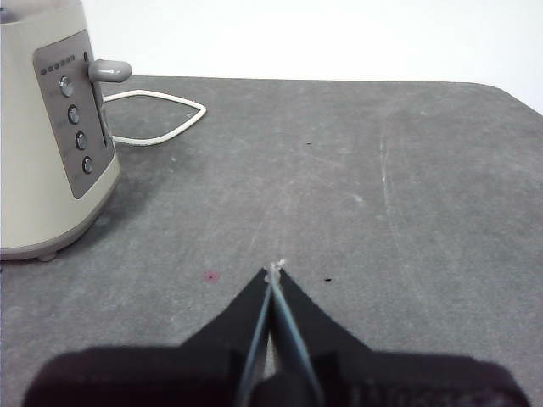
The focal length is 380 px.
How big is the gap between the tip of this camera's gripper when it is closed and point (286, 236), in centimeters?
20.1

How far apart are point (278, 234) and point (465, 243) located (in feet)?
0.53

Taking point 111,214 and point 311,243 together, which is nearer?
point 311,243

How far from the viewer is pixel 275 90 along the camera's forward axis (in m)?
0.67

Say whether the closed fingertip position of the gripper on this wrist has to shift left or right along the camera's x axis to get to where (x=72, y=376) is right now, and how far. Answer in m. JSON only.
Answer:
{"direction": "left", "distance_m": 0.028}

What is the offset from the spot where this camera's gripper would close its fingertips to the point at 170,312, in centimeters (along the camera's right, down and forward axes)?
(-7.3, 5.0, 12.9)

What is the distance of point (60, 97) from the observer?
0.865 feet

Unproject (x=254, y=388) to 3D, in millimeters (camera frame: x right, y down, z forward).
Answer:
(-5, 42, 86)

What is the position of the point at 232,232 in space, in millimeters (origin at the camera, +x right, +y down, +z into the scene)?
(-40, 27, 337)

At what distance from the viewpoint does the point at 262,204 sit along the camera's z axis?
14.76 inches

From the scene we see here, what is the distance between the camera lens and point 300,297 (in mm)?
106

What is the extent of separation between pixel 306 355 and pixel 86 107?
11.24 inches

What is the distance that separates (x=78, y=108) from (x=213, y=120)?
0.27 m

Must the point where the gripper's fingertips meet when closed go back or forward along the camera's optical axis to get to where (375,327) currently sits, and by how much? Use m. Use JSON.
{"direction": "forward", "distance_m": 0.123}

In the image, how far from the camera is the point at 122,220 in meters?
0.35

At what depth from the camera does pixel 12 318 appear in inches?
10.00

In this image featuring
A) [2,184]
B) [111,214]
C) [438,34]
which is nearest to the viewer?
[2,184]

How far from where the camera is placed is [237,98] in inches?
24.74

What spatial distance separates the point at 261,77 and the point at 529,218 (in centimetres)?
51.9

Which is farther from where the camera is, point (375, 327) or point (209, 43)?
point (209, 43)

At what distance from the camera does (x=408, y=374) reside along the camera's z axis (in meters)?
0.06

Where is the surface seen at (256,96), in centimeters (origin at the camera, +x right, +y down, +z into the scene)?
(-3.6, -17.9, 64.3)

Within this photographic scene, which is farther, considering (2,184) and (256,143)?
(256,143)

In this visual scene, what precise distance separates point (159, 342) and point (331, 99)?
49.9 cm

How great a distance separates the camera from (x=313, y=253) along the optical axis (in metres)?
0.32

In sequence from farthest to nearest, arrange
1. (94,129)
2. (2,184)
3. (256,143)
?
(256,143)
(94,129)
(2,184)

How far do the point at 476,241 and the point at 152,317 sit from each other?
272 millimetres
